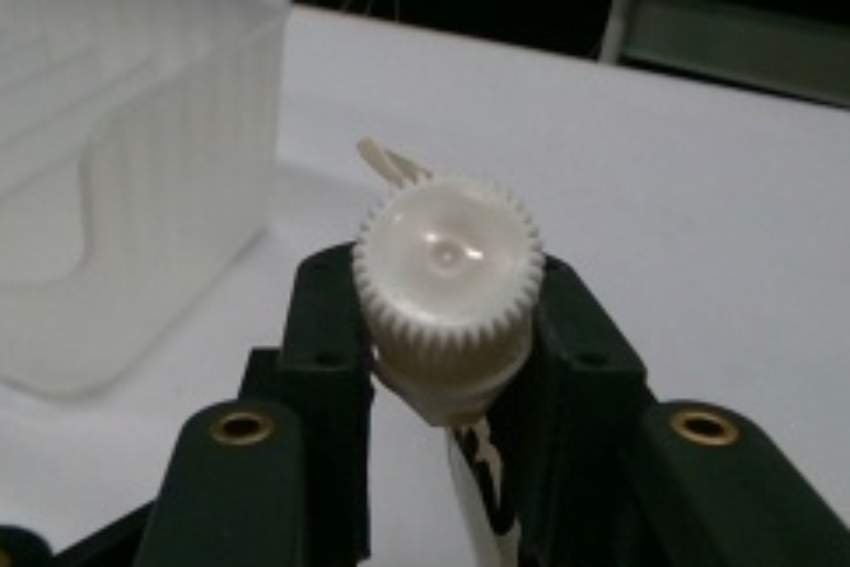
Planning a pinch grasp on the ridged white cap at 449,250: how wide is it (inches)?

About 0.8 inches.

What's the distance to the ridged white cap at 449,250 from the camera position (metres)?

Somewhere near 0.085 metres.

